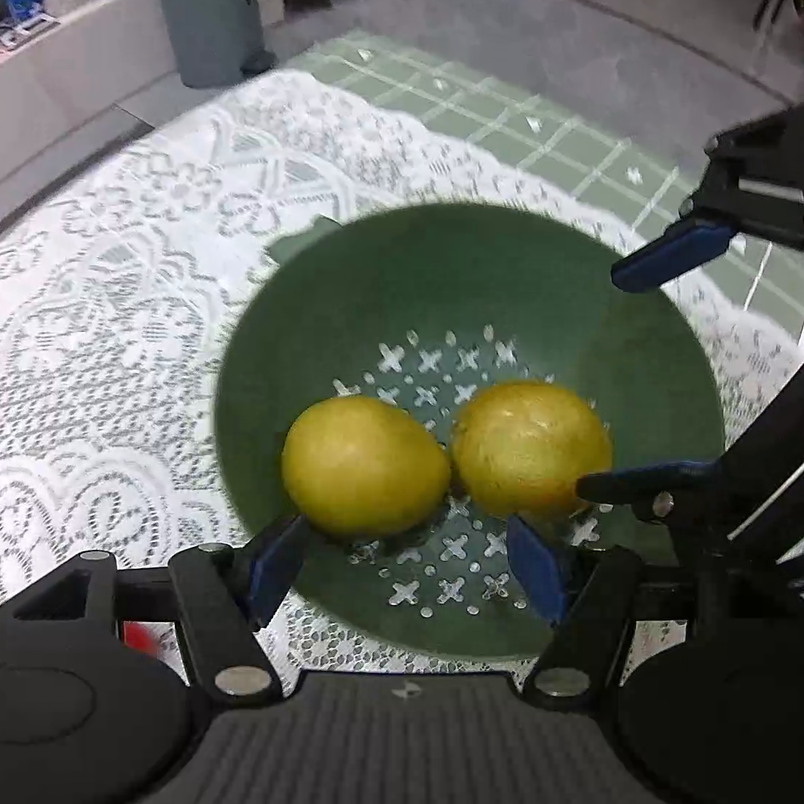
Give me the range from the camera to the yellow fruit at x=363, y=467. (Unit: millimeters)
198 mm.
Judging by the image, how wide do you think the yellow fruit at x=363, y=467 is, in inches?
2.6 in.
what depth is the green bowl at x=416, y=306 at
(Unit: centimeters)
27.6 cm.
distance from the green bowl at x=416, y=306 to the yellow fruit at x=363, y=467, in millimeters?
108 mm.
